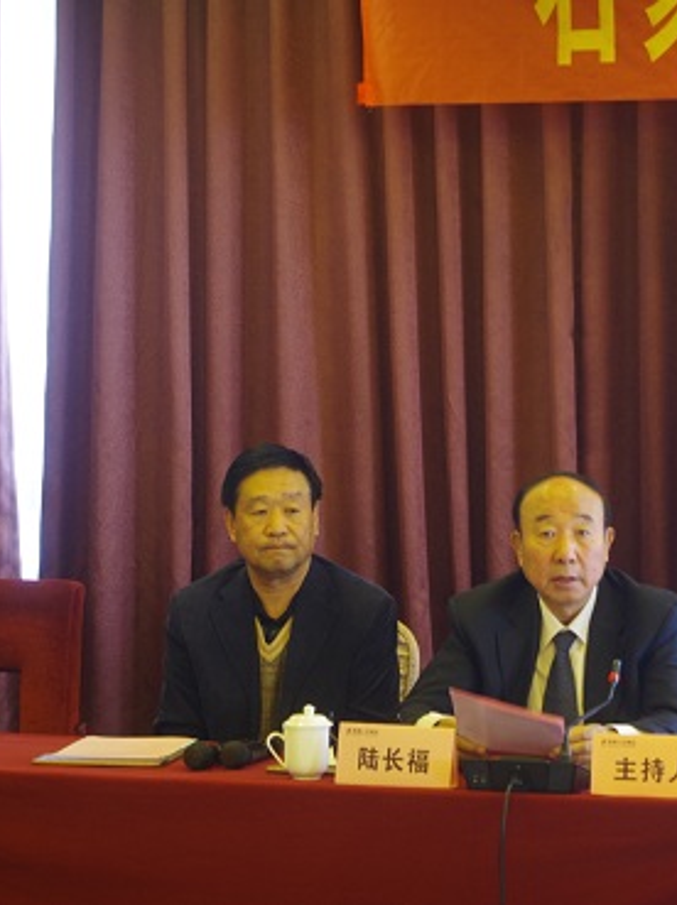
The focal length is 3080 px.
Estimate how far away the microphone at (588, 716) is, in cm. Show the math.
Edges: (622, 663), (563, 752)
Physical size across the view ≈ 17.9 cm
Size in the image = √((622 - 563)² + (752 - 663)²) = 107 px
Depth = focal length · physical size / size in the image = 3080 · 17.9 / 107 = 515.3 cm
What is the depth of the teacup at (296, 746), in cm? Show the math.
Edges: (306, 704), (306, 779)
Physical size across the view ≈ 12.7 cm
Size in the image = 779 - 704 = 75 px
Depth = focal length · physical size / size in the image = 3080 · 12.7 / 75 = 521.5 cm
